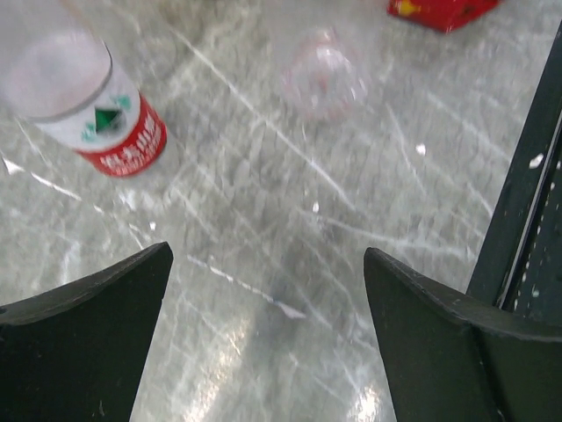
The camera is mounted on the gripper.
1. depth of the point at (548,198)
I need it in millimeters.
278mm
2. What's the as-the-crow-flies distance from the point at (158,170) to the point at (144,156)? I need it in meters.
0.065m
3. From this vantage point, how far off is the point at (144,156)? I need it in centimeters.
25.2cm
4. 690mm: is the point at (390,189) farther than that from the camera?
No
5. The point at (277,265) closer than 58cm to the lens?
Yes
